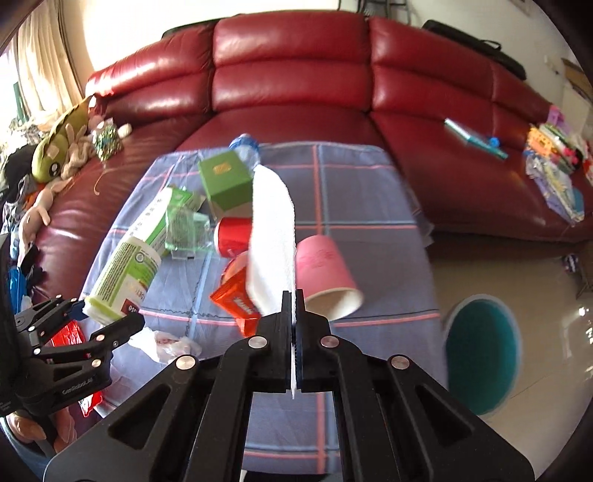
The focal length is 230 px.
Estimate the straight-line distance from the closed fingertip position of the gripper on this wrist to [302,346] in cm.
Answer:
4.8

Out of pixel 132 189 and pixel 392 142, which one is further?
pixel 392 142

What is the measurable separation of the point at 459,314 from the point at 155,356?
1.516ft

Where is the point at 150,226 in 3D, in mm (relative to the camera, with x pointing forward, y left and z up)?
(310, 218, 24)

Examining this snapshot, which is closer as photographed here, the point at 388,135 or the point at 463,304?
the point at 463,304

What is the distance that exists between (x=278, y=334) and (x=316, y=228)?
10.43 inches

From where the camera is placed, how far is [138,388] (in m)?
0.20

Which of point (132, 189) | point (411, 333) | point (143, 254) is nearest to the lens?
point (143, 254)

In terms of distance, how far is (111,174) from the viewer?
0.54 meters

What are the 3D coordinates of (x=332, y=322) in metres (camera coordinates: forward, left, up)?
(0.258, -0.051, -0.096)

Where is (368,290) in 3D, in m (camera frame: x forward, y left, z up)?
(0.279, -0.102, -0.063)

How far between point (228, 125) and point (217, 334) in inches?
27.99

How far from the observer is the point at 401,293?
0.27 m

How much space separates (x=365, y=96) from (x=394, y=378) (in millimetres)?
1015

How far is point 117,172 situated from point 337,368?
782 millimetres

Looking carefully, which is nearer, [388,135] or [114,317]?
[114,317]

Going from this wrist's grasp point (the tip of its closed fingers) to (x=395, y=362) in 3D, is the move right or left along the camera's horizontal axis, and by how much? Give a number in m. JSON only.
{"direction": "right", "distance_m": 0.037}

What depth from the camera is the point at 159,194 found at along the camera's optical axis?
1.160 ft

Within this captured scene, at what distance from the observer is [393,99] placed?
0.75m

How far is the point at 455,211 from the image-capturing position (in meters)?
0.49

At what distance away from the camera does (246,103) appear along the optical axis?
32.48 inches

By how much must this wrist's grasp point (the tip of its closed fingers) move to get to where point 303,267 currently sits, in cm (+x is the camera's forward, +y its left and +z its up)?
(11.3, -1.4, 0.9)

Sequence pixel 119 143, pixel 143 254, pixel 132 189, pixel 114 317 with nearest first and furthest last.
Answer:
pixel 114 317
pixel 143 254
pixel 132 189
pixel 119 143

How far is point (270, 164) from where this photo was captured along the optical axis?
0.45 meters

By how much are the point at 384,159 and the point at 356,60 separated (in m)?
0.66

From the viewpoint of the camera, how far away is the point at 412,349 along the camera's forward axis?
22.6 centimetres

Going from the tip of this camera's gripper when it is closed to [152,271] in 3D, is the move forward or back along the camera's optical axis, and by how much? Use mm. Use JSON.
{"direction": "forward", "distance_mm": 55}
